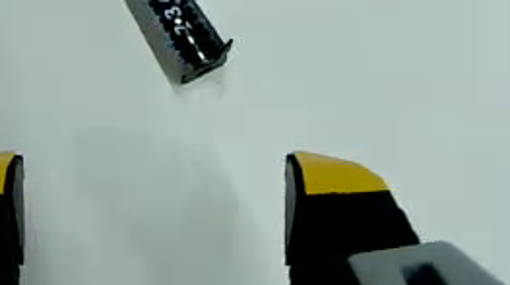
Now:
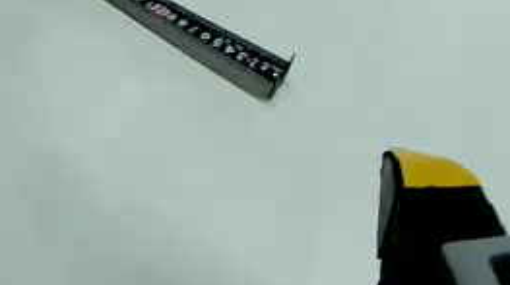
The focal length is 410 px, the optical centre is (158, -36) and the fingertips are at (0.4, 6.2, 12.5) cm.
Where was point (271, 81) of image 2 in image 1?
[191, 63]
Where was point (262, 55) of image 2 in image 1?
[199, 21]
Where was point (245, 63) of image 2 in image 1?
[170, 24]
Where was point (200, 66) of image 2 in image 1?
[127, 9]
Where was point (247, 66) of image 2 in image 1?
[169, 30]
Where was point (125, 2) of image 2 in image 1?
out of view
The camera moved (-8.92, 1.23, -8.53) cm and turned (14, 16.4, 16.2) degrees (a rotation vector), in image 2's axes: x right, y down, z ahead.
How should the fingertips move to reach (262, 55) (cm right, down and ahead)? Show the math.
Same point in image 1: (199, 21)
Lens distortion: small
Corrected for the turn = (199, 21) rotated by (-14, -16.4, -16.2) degrees = (111, 131)
Parallax in x = 111 − 262 = -151 px
Pixels from centre = 111 − 158 = -47 px
Depth = (focal length × move right − pixels from centre × move ahead) ÷ parallax = (410 × (-8.92) − (-47) × (-8.53)) ÷ (-151) = (-3657.2 − 400.91) ÷ (-151) = -4058.11 ÷ (-151) = 26.9 cm
Right of the camera ≈ 7.1 cm
Down from the camera ≈ 6.2 cm
From the fingertips = (right, down, depth) − fingertips = (7.1, 6.2, 26.9) − (0.4, 6.2, 12.5) = (6.7, 0.0, 14.4) cm
Is that point where the fingertips would close? no
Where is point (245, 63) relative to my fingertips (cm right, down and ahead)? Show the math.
Same point in image 1: (170, 24)
Lens distortion: small
Corrected for the turn = (170, 24) rotated by (-14, -16.4, -16.2) degrees = (81, 146)
Parallax in x = 81 − 245 = -164 px
Pixels from centre = 81 − 158 = -77 px
Depth = (focal length × move right − pixels from centre × move ahead) ÷ parallax = (410 × (-8.92) − (-77) × (-8.53)) ÷ (-164) = (-3657.2 − 656.81) ÷ (-164) = -4314.01 ÷ (-164) = 26.3 cm
Right of the camera ≈ 5.7 cm
Down from the camera ≈ 6.5 cm
From the fingertips = (right, down, depth) − fingertips = (5.7, 6.5, 26.3) − (0.4, 6.2, 12.5) = (5.3, 0.3, 13.8) cm
Is that point where the fingertips would close? no
